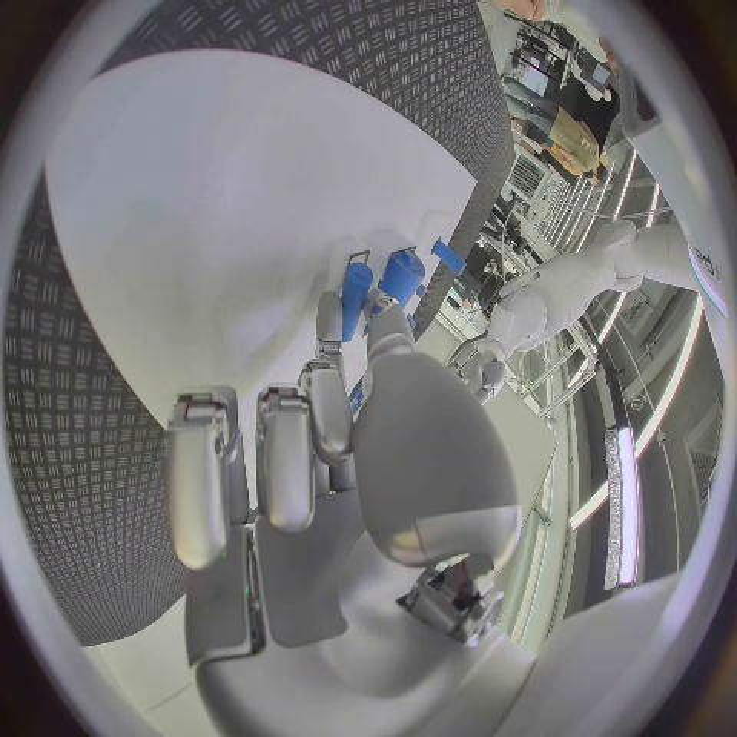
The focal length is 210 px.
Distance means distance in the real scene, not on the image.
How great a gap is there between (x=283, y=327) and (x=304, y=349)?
34 mm

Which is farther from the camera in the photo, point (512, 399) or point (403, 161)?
point (512, 399)

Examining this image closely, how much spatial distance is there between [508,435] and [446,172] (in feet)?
4.201

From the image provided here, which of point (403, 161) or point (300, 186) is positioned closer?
point (300, 186)

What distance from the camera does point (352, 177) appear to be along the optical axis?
0.088 meters

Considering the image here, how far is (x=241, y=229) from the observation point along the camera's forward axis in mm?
63

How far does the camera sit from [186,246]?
0.050 m

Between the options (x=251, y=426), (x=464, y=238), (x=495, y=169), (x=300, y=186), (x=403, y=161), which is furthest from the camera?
(x=464, y=238)

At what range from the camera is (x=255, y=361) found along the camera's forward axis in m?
0.111

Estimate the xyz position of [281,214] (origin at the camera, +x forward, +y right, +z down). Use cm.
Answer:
(7.3, -3.3, -5.1)

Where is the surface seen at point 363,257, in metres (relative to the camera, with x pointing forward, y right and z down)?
(0.116, 0.001, -0.052)

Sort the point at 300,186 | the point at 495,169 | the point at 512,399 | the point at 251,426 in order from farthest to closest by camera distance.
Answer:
the point at 512,399 → the point at 495,169 → the point at 251,426 → the point at 300,186

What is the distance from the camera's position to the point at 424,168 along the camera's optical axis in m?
0.127

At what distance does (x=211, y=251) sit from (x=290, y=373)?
0.334 ft

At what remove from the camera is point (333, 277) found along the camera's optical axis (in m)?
0.118

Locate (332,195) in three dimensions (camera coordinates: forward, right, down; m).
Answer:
(0.087, -0.014, -0.067)

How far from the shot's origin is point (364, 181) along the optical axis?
0.313ft

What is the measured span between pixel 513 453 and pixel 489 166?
4.086 feet

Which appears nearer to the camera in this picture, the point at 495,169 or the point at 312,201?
the point at 312,201

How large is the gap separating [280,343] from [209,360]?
0.045 meters

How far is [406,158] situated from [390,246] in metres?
0.050

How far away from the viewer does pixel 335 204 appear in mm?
91

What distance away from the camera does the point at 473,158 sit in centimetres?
18.2
